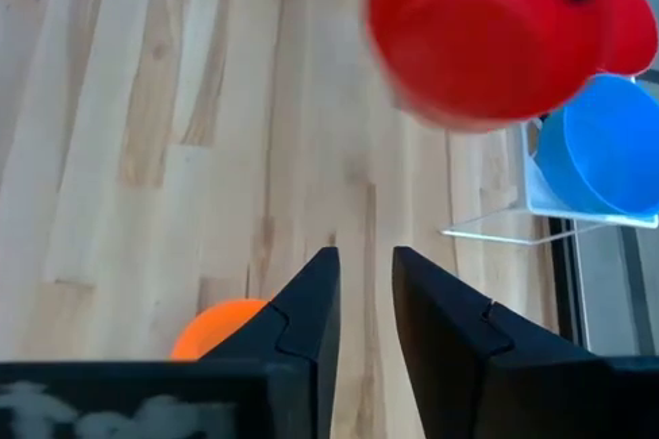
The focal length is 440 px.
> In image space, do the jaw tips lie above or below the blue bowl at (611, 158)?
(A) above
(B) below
B
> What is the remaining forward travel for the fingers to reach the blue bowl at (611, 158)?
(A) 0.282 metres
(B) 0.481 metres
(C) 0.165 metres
A
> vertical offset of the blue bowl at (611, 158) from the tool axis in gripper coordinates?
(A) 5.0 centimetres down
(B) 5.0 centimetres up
A
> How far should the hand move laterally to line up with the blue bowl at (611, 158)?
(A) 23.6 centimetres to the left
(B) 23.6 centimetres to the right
B
